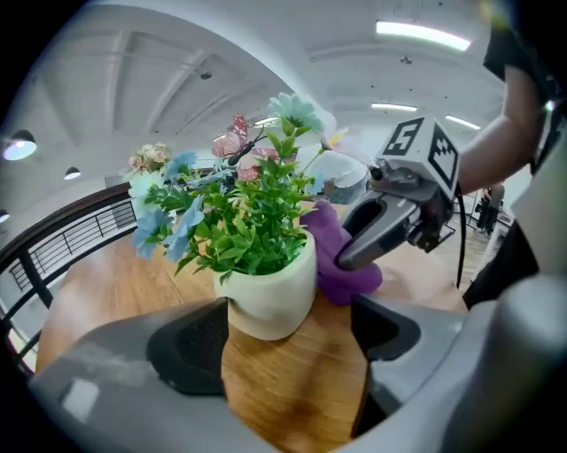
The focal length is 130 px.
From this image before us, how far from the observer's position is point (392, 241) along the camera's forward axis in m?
0.114

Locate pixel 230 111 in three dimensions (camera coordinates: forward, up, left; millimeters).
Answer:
(3244, 3773, 1787)

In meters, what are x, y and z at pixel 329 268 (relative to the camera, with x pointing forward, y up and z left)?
(0.137, -0.042, -0.045)

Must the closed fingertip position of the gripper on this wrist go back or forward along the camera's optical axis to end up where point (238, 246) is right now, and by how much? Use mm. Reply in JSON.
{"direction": "back", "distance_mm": 20}

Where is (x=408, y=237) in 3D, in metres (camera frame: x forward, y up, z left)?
(0.115, -0.009, -0.132)

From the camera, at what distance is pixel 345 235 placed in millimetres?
137

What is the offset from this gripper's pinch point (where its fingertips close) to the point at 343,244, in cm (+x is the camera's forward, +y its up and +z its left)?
(2.6, 3.7, -5.2)

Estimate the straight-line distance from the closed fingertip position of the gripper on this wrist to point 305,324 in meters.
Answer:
0.051

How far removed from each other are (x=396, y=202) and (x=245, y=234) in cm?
15.0

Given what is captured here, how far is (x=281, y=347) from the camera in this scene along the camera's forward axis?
102mm

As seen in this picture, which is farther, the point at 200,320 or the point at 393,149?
the point at 393,149

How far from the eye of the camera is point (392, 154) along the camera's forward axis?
0.378ft

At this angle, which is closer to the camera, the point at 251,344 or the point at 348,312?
the point at 251,344

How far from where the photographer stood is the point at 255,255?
0.094 m

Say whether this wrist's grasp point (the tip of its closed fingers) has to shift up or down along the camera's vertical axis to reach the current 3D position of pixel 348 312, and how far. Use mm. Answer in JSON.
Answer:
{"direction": "down", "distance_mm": 42}

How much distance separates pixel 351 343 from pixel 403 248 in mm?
254

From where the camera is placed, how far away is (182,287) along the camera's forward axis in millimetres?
164

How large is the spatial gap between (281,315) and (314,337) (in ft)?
0.161

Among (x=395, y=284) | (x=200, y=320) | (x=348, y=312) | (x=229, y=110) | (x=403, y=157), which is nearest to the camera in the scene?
(x=200, y=320)

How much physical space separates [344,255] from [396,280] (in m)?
0.123

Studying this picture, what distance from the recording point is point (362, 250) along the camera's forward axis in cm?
12.2

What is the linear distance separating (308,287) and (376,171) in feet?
0.508

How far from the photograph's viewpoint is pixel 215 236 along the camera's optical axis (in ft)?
0.303

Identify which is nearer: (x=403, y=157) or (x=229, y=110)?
(x=403, y=157)

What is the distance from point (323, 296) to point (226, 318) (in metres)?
0.123

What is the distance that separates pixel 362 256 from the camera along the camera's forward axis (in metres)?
0.124

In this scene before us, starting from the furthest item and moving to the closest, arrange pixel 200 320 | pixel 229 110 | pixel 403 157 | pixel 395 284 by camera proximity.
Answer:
pixel 229 110 → pixel 395 284 → pixel 403 157 → pixel 200 320
